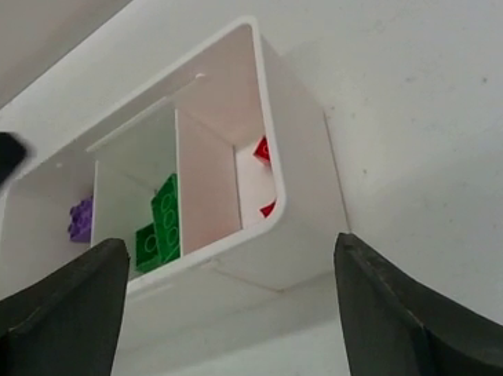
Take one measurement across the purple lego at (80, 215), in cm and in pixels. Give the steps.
Actual span ~ 3.3 cm
Edges: (80, 201), (80, 241)
Span in the image = 241 - 201 = 40 px
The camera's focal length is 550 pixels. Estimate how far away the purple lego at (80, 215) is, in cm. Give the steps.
Distance = focal length * actual span / span in the image = 550 * 3.3 / 40 = 45.4 cm
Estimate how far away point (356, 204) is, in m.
0.34
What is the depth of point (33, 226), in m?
0.44
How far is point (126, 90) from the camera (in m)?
0.56
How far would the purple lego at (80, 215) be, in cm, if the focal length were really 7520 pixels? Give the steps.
Distance = focal length * actual span / span in the image = 7520 * 3.3 / 40 = 620.4 cm
